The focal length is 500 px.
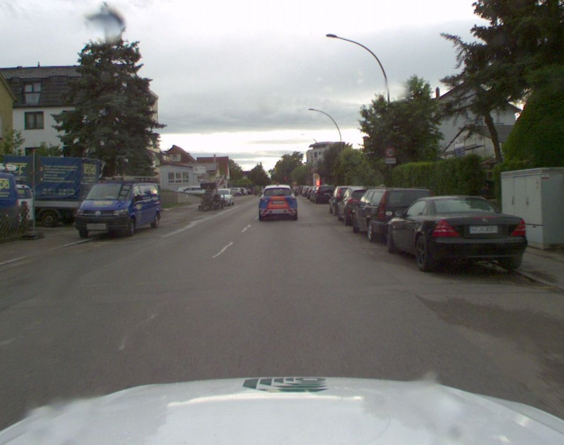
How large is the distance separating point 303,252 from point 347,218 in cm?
823

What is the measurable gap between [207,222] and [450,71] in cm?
1194

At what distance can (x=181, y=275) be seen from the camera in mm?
8693

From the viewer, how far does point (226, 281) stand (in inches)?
313

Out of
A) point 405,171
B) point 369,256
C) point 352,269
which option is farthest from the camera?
point 405,171

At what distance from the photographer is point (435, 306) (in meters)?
6.14

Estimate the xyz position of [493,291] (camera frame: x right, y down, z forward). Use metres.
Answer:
(2.87, 0.91, 6.95)

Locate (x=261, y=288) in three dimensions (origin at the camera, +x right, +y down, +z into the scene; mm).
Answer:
(-302, 927, 7333)

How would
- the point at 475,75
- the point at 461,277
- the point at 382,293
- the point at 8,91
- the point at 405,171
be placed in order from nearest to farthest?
the point at 382,293
the point at 461,277
the point at 475,75
the point at 405,171
the point at 8,91

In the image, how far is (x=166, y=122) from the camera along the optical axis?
30.6 metres

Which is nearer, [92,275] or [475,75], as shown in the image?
[92,275]

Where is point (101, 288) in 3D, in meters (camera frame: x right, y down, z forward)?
(-2.80, 1.00, 7.87)

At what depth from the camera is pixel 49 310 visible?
21.6 feet

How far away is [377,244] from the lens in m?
12.0

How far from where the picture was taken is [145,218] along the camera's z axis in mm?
19409

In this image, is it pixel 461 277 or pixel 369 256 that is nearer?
pixel 461 277

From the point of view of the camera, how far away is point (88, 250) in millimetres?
13539

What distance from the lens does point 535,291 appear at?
6919mm

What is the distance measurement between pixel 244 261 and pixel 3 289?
4.21 meters

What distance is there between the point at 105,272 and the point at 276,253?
3.55 metres

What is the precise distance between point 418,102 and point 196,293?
2282 centimetres

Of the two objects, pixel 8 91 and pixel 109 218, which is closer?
pixel 109 218

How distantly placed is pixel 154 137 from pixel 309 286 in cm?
2555
